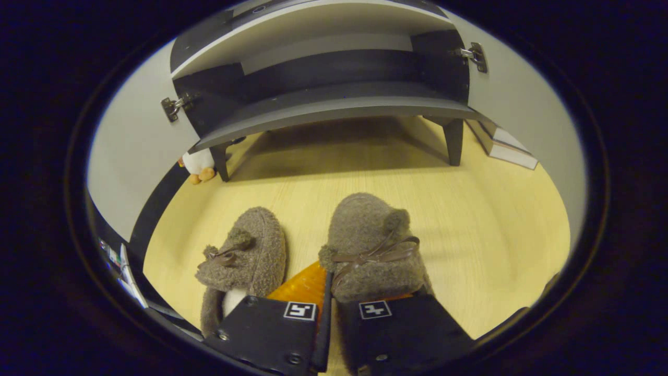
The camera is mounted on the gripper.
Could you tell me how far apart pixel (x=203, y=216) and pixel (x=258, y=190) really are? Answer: approx. 14 centimetres
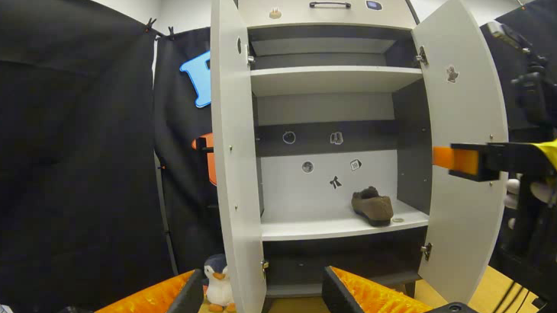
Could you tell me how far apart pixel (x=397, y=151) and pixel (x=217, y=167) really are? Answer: approx. 71 centimetres
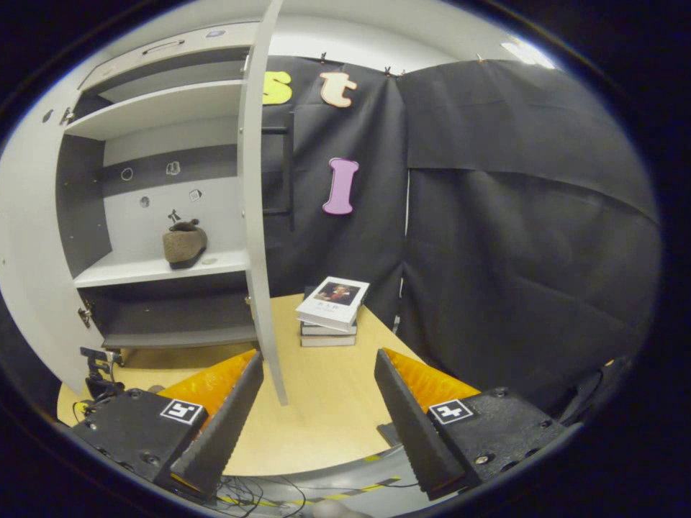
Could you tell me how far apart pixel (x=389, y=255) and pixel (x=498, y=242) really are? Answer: approx. 59 centimetres
